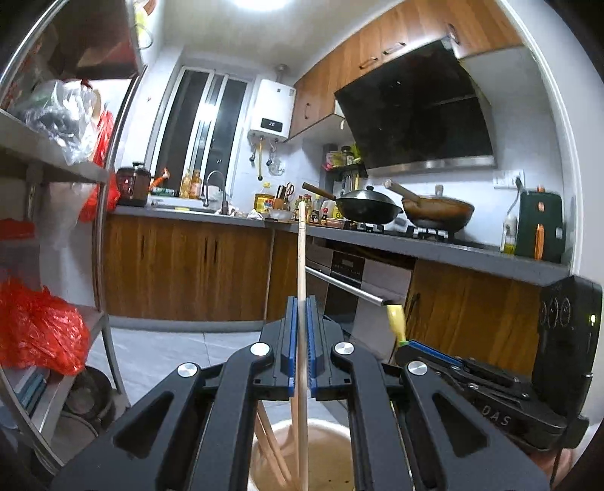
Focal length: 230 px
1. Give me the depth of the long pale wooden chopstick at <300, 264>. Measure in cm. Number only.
14.8
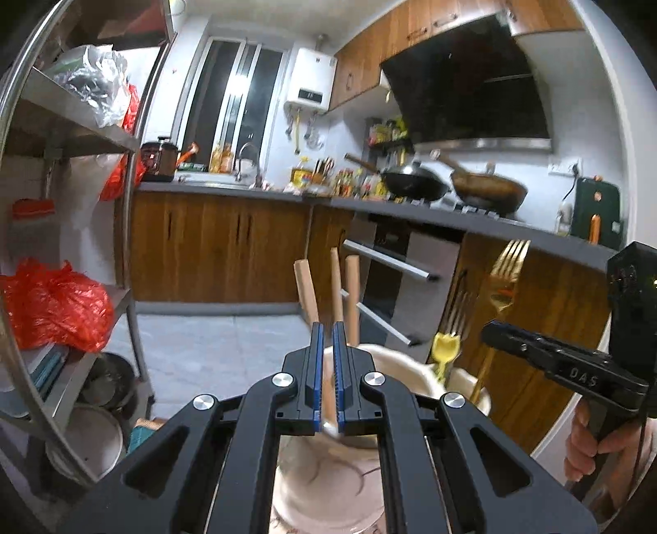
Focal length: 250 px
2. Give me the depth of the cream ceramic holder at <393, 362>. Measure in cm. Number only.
15.0
